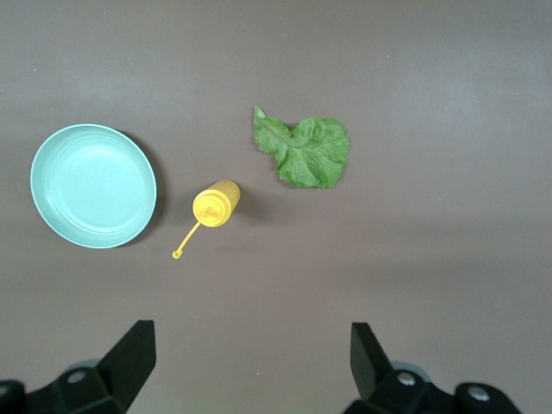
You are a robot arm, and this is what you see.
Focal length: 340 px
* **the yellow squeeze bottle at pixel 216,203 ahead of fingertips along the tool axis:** 243 millimeters
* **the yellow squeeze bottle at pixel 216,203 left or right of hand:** left
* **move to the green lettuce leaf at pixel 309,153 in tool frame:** right: 64 millimeters; up: 104 millimeters; forward: 380 millimeters
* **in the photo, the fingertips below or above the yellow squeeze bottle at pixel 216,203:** below
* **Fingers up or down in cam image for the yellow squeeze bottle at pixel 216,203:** up
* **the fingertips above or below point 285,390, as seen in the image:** above
